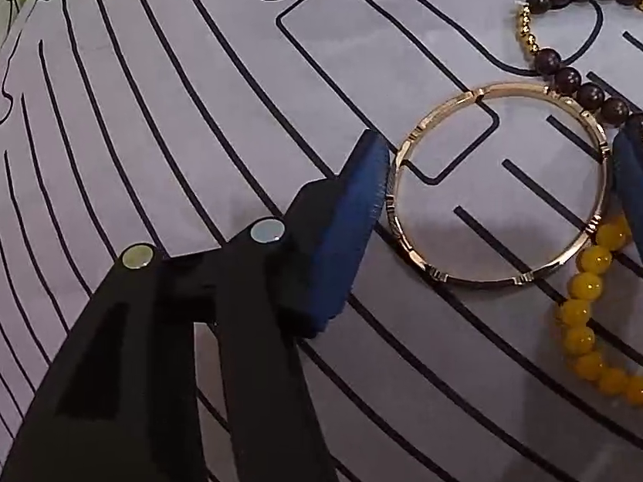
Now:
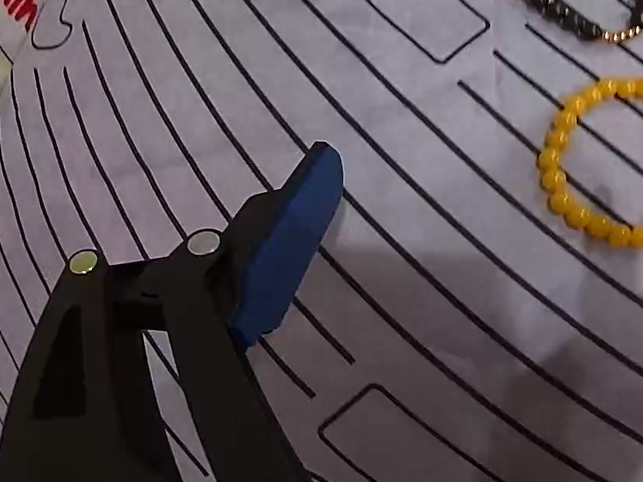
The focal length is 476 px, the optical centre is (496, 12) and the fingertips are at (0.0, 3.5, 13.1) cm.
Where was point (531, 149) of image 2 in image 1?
[551, 297]
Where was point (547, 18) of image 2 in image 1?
[579, 109]
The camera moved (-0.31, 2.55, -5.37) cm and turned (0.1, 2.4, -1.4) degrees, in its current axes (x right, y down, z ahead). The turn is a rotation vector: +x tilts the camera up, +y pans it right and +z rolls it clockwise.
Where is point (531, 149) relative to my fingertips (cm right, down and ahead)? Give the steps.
Same point in image 1: (551, 297)
Lens distortion: too large to triangulate
Depth by eye ≈ 15.6 cm
Right of the camera = (x - centre x) × depth / focal length = (531 - 496) × 15.6 / 476 = 1.1 cm
Down from the camera = (y - centre y) × depth / focal length = (149 - 12) × 15.6 / 476 = 4.5 cm
From the fingertips = (right, down, depth) - fingertips = (1.1, 4.5, 15.6) - (0.0, 3.5, 13.1) = (1.1, 1.0, 2.5) cm
If I closed now, would that point be between the fingertips? no
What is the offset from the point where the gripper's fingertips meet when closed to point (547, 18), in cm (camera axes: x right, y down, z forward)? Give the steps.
Same point in image 1: (579, 109)
Lens distortion: small
With the camera's turn undone = (579, 109) rotated by (-0.1, -2.4, 1.4) degrees = (556, 111)
Shift in y = 111 - 18 = 93 px
Pixels from centre = 111 - 12 = 99 px
Depth = (focal length × move down - pixels from centre × move ahead) / shift = (476 × 2.55 - 99 × (-5.37)) / 93 = (1213.8 - (-531.63)) / 93 = 1745.43 / 93 = 18.8 cm
Right of the camera = (x - centre x) × depth / focal length = (547 - 496) × 18.8 / 476 = 2.0 cm
Down from the camera = (y - centre y) × depth / focal length = (18 - 12) × 18.8 / 476 = 0.2 cm
From the fingertips = (right, down, depth) - fingertips = (2.0, 0.2, 18.8) - (0.0, 3.5, 13.1) = (2.0, -3.3, 5.7) cm
If I closed now, would that point be between the fingertips? no
